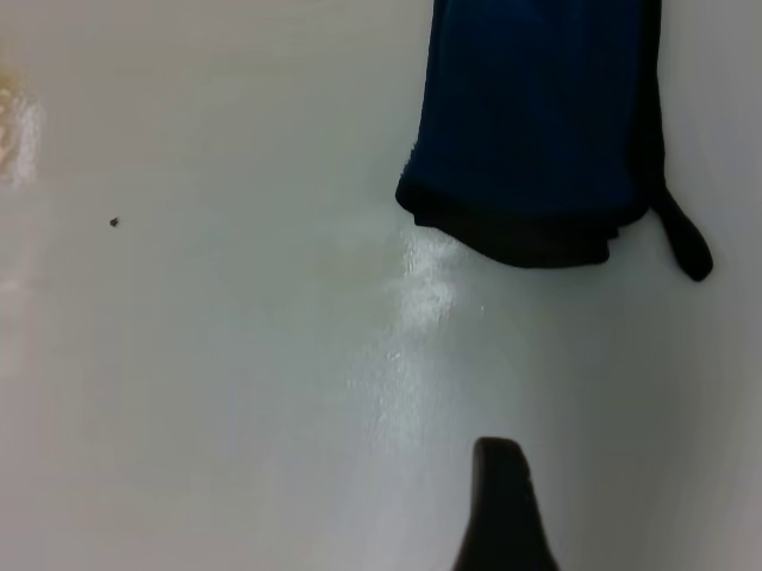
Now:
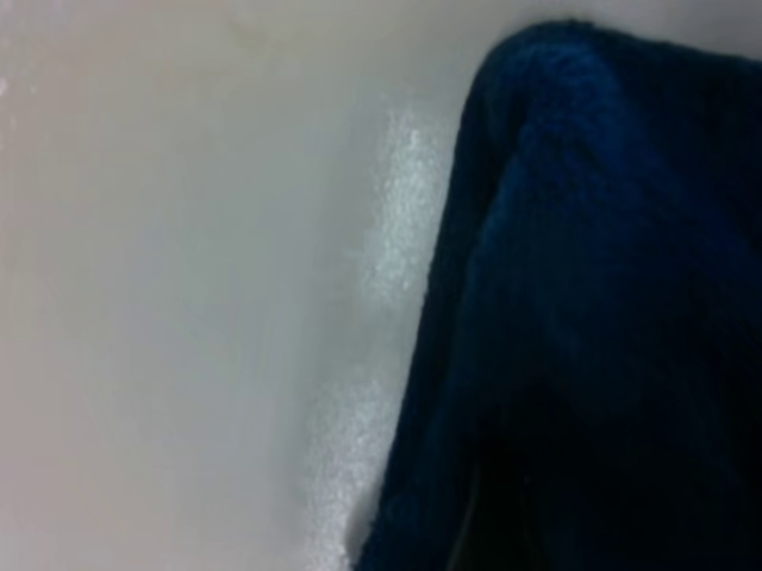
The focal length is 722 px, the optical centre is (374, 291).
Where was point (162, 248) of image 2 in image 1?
[317, 56]
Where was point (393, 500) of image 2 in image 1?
[417, 147]
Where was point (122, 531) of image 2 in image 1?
[300, 185]
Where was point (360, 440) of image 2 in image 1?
[401, 130]
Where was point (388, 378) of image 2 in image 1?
[411, 101]
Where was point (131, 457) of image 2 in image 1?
[304, 149]
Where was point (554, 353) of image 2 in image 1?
[473, 67]
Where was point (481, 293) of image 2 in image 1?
[444, 50]
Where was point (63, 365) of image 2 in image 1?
[276, 111]
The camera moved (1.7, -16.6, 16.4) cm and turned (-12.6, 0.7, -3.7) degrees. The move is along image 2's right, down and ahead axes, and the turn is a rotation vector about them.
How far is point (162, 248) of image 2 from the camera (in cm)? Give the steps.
In image 1: (317, 56)
Lens distortion: small
Without the rotation = (317, 56) rotated by (12.6, -0.7, 3.7) degrees = (324, -141)
Disparity in y = -141 - 248 = -389 px
Pixels from centre = -141 - 291 = -432 px
Depth = (focal length × move down - pixels from centre × move ahead) / disparity = (722 × (-16.6) - (-432) × 16.4) / (-389) = (-11985.2 - (-7084.8)) / (-389) = -4900.4 / (-389) = 12.6 cm
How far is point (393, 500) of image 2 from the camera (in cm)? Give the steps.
In image 1: (417, 147)
Lens distortion: small
Without the rotation = (417, 147) rotated by (12.6, -0.7, 3.7) degrees = (426, -25)
Disparity in y = -25 - 500 = -525 px
Pixels from centre = -25 - 291 = -316 px
Depth = (focal length × move down - pixels from centre × move ahead) / disparity = (722 × (-16.6) - (-316) × 16.4) / (-525) = (-11985.2 - (-5182.4)) / (-525) = -6802.8 / (-525) = 13.0 cm
